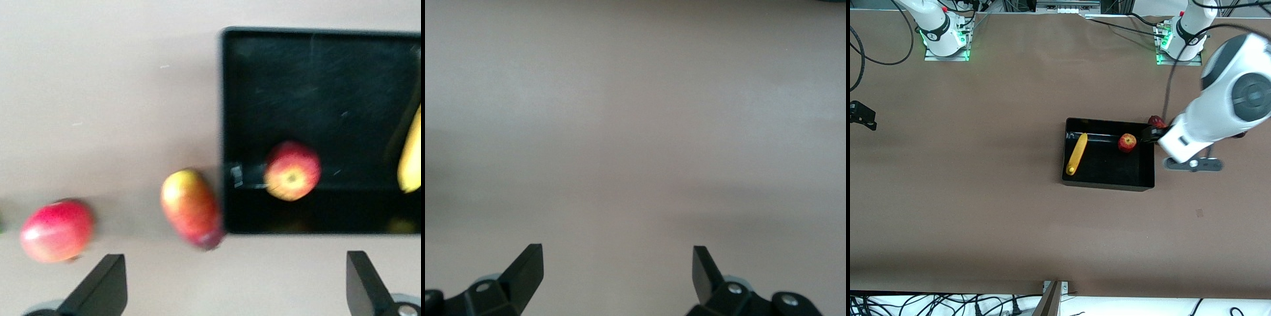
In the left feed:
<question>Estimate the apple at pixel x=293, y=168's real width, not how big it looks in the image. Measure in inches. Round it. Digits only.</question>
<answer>3</answer>
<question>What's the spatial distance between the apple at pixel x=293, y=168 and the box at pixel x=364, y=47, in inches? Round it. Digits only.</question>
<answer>7</answer>
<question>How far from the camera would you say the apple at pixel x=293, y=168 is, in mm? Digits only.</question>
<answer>457</answer>
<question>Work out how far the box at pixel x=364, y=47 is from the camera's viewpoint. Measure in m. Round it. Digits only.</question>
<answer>0.47</answer>
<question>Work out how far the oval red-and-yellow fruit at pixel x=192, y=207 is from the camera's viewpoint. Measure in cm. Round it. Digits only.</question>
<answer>49</answer>
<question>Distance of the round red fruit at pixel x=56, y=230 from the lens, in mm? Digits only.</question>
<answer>477</answer>
